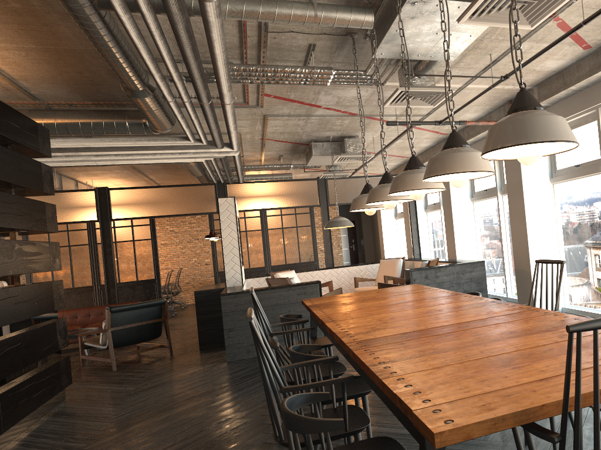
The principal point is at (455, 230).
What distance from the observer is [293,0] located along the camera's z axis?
3580 millimetres

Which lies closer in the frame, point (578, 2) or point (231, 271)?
point (578, 2)

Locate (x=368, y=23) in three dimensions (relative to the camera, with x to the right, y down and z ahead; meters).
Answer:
(-0.63, -1.49, 3.51)

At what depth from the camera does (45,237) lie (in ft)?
31.1

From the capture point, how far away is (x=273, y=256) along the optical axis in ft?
36.2

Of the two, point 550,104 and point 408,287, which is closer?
point 408,287

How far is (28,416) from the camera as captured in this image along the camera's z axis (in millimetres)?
4121

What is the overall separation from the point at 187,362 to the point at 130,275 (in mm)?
5199

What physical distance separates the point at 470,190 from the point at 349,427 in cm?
767

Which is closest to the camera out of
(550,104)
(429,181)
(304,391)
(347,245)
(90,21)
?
(429,181)

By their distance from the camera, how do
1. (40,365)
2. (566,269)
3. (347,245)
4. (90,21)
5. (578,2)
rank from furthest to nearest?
(347,245) → (566,269) → (40,365) → (578,2) → (90,21)

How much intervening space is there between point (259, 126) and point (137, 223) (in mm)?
4945

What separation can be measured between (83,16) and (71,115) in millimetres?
2964

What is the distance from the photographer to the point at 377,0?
12.2 ft

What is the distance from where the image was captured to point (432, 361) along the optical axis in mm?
1921

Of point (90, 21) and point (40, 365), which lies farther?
point (40, 365)

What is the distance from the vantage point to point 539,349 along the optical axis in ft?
6.38

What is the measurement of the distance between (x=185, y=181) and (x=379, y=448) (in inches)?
454

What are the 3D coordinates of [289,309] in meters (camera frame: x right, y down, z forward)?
(-2.09, 1.01, 6.15)

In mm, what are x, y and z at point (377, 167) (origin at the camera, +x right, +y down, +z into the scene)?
(-1965, -1571, 12228)

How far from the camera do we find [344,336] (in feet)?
8.55

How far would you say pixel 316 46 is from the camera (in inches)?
175

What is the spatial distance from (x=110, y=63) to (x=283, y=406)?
3.34m
